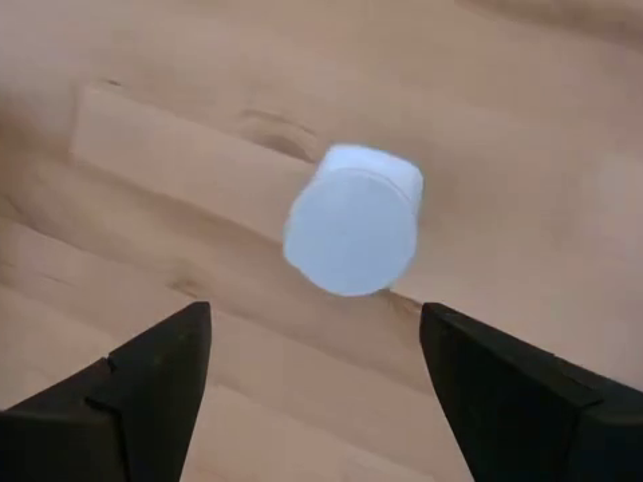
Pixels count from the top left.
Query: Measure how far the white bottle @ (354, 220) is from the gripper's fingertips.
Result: 0.035 m.
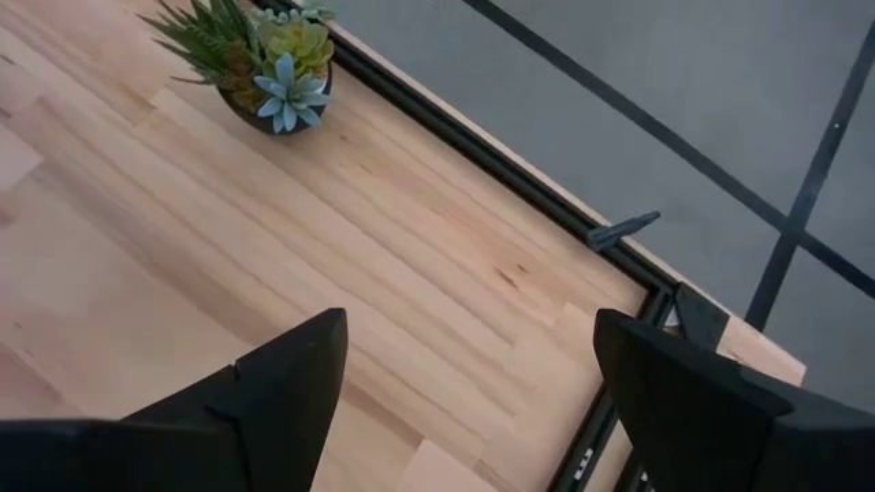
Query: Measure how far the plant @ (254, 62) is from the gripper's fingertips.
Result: 0.334 m.
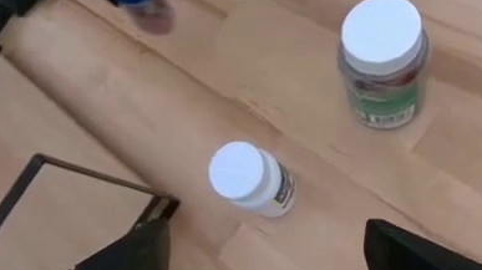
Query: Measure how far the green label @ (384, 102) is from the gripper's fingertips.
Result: 0.223 m.
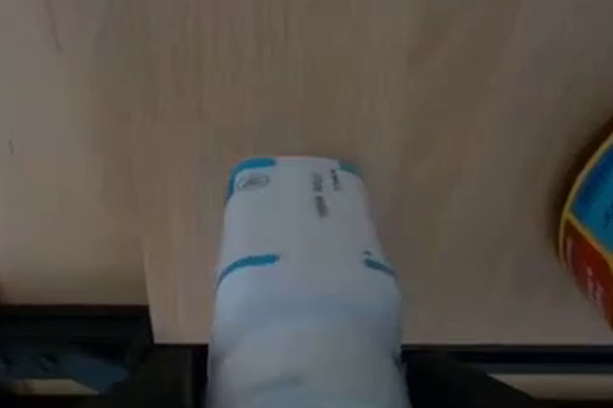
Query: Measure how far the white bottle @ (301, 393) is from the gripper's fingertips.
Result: 0.022 m.
